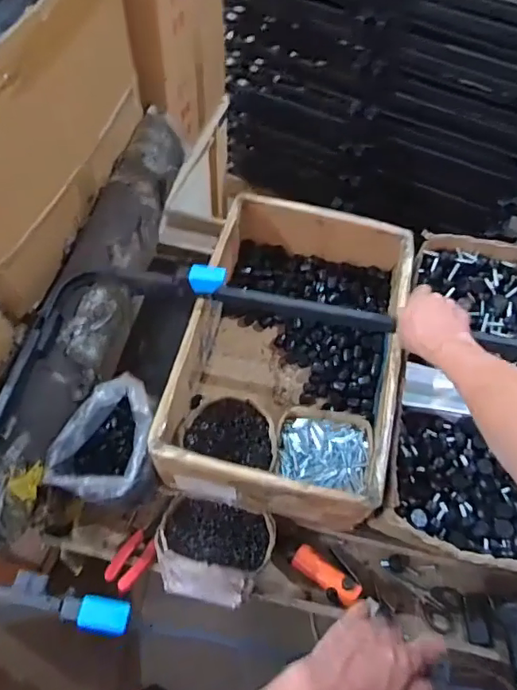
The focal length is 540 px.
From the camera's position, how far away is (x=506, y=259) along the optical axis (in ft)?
3.463

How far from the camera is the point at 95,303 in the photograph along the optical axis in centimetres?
88.8

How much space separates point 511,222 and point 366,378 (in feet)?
3.384

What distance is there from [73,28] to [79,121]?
0.139 meters

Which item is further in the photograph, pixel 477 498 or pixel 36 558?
pixel 36 558

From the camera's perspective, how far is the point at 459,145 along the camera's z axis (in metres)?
1.509

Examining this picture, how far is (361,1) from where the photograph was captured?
1.363m

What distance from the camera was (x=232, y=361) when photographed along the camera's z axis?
1.055m

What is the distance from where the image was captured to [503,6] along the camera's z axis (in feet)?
4.072

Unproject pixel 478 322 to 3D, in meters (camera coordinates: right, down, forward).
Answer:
(0.421, -0.043, 1.029)

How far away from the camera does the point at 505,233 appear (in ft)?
5.414

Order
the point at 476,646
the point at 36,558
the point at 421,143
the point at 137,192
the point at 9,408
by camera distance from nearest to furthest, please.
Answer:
the point at 9,408 < the point at 476,646 < the point at 137,192 < the point at 36,558 < the point at 421,143

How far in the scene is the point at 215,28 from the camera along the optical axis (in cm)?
123.4

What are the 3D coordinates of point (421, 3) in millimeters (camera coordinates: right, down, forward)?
(404, -848, 1314)

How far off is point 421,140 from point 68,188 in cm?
107.9

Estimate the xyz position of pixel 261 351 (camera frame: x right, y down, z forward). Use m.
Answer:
(0.006, 0.013, 1.060)

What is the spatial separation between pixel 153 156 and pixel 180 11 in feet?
0.938

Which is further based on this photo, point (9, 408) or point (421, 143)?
point (421, 143)

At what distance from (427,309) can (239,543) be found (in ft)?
1.526

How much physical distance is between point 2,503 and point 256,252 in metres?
0.643

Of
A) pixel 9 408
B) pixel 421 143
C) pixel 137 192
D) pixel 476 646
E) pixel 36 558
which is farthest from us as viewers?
pixel 421 143

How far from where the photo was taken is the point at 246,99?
1.801m

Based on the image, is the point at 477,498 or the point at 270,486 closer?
the point at 270,486
